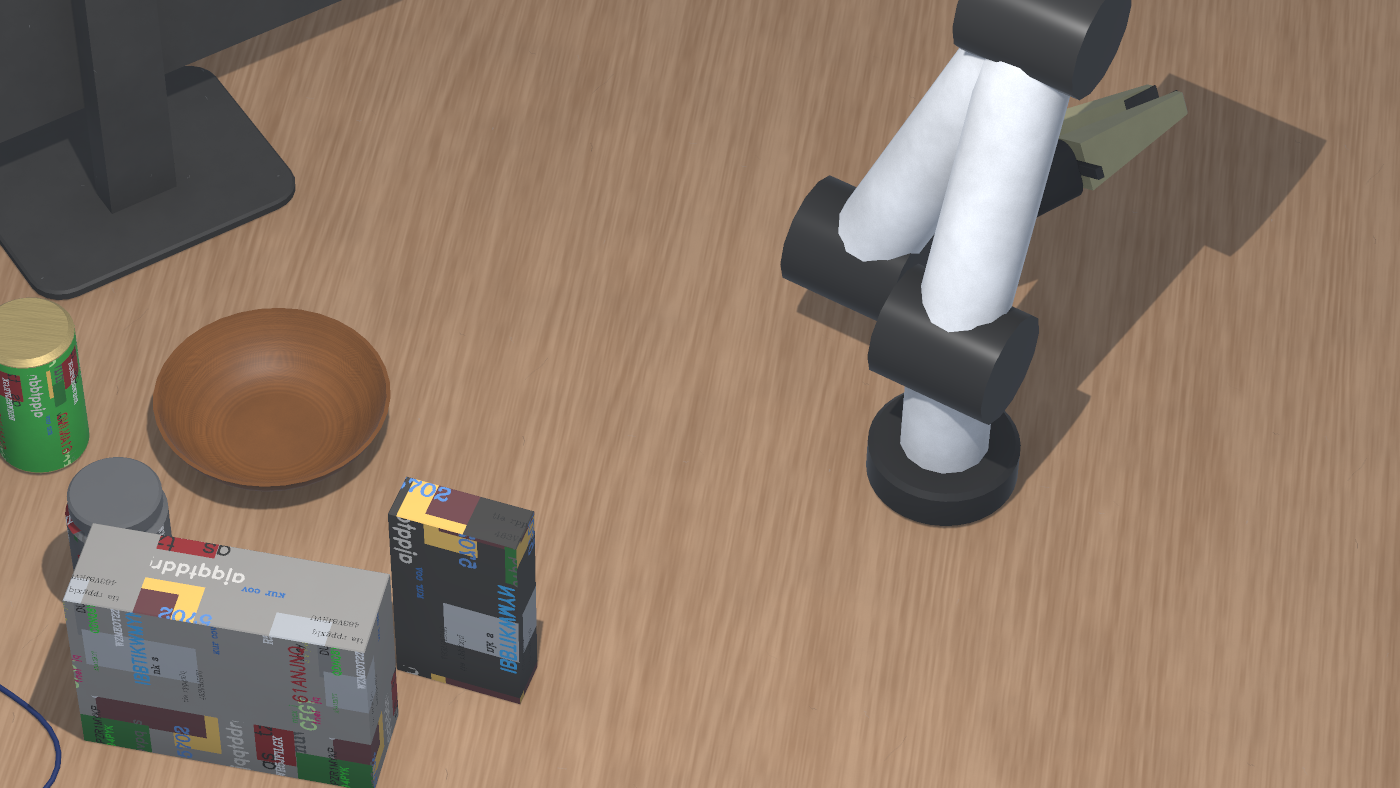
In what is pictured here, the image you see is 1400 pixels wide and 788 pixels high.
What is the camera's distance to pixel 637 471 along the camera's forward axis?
303.5 centimetres

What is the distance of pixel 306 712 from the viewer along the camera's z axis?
2792 mm

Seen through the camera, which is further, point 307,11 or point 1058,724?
point 307,11

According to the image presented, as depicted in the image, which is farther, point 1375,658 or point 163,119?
point 163,119

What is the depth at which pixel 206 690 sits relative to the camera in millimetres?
2796

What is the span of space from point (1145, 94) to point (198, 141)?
2.364ft

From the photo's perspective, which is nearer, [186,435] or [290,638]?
[290,638]

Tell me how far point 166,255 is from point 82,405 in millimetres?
195

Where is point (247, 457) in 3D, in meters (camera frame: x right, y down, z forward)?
(-0.325, 0.046, 3.032)

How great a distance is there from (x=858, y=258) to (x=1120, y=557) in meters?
0.282

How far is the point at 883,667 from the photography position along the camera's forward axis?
292.2cm

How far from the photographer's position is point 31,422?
2.977 metres

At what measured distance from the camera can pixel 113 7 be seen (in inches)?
119.44

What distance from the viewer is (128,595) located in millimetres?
2756

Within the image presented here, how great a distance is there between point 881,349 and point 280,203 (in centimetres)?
53.3

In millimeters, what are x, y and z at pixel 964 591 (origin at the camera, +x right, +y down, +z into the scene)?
(186, 139, 2968)

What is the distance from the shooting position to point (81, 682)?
2818mm

